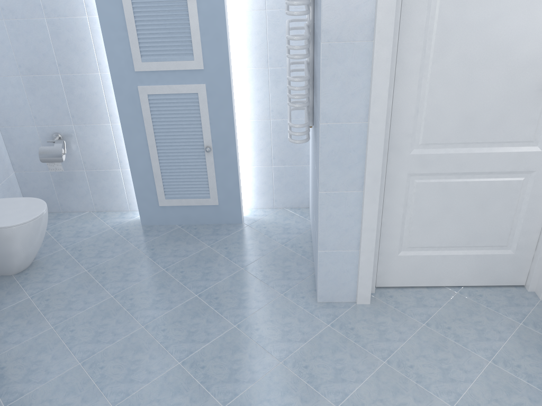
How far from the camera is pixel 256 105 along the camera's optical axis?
3.00 meters

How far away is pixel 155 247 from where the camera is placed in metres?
3.01

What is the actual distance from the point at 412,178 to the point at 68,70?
217 cm

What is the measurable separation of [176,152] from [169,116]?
0.24m

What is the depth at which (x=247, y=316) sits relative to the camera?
243 cm

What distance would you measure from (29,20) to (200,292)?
190 cm

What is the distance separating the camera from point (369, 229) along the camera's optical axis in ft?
7.35

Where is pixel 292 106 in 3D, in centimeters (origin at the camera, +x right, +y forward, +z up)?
(10, 218, 45)

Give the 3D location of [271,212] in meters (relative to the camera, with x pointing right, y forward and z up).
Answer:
(0.01, 3.33, -0.07)

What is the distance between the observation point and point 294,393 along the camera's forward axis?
201 centimetres

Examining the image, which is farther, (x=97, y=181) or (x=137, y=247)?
(x=97, y=181)

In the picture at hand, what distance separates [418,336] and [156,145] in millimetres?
1871

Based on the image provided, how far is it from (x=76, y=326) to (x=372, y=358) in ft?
4.89

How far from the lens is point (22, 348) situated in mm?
2294

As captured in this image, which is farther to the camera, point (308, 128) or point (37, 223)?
point (37, 223)

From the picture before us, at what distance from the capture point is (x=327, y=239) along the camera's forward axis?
230 cm

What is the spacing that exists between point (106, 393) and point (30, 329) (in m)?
0.66

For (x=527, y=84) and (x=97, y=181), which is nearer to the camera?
(x=527, y=84)

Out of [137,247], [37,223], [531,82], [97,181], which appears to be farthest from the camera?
[97,181]

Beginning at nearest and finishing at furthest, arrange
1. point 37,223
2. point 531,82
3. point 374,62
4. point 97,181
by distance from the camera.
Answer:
1. point 374,62
2. point 531,82
3. point 37,223
4. point 97,181

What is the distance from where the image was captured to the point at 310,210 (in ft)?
10.2

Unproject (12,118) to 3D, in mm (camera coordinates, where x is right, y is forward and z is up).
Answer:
(-1703, 3092, 560)

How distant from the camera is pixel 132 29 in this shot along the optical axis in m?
2.59
